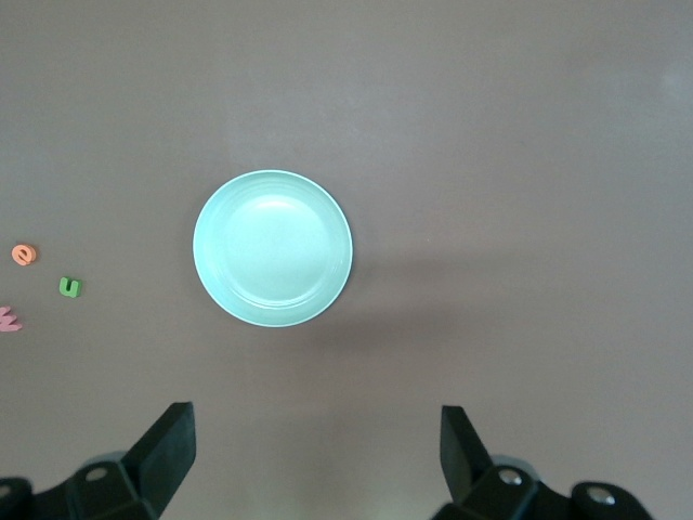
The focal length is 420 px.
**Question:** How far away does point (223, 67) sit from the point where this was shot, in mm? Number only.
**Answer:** 508

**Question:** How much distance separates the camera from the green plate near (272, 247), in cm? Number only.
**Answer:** 54.2

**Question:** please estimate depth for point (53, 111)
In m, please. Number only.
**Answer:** 0.516

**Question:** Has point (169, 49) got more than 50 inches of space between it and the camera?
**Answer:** No.

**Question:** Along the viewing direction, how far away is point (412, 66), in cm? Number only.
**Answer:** 50.8

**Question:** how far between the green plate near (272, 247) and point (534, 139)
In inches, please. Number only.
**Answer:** 14.1

